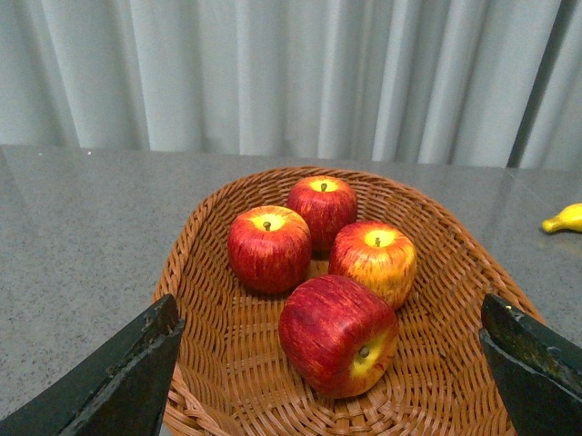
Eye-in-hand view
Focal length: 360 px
Edge to edge, how wide is the apple at pixel (x=338, y=329)? In centimeters, please.
7.6 cm

